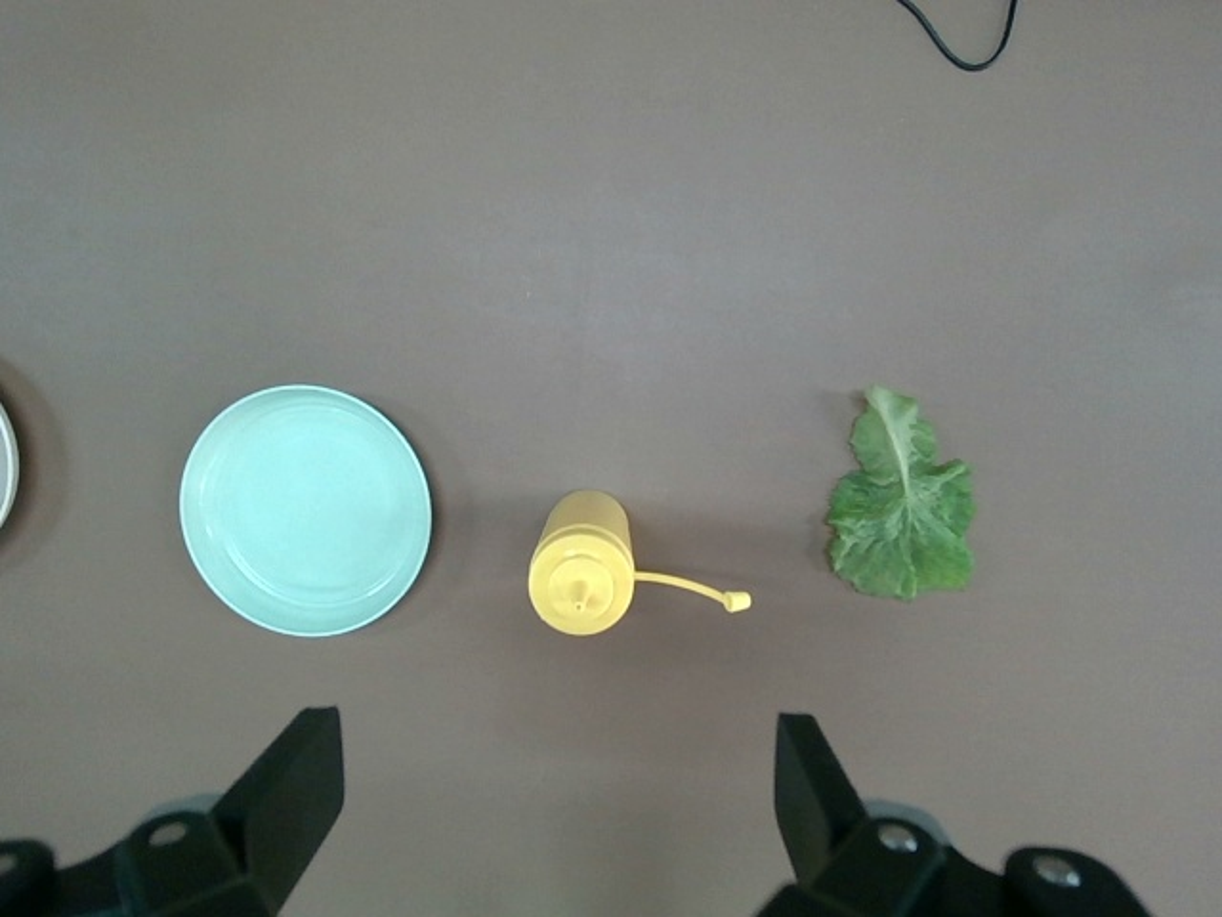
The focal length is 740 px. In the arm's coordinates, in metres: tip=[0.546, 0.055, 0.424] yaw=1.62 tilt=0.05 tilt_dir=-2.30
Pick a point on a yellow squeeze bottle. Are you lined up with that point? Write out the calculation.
Yellow squeeze bottle: at (583, 572)
Spot straight below the gripper: (614, 491)
Offset right in the image ≈ -0.014 m
Offset up in the image ≈ -0.025 m
Image right, in the arm's axes = (cos(yaw), sin(yaw)) = (cos(1.62), sin(1.62)) = (-0.049, 0.999)
Image up, in the arm's axes = (-sin(yaw), cos(yaw)) = (-0.999, -0.049)
Move = offset right * image right + offset up * image up = -0.014 * (-0.049, 0.999) + (-0.025) * (-0.999, -0.049) = (0.026, -0.013) m
Goal = tip + move = (0.546, 0.055) + (0.026, -0.013) = (0.572, 0.042) m
Distance to move = sqrt(0.026^2 + (-0.013)^2) = 0.029 m
Lined up (within 0.02 m)? 0.029 >= 0.02, so no
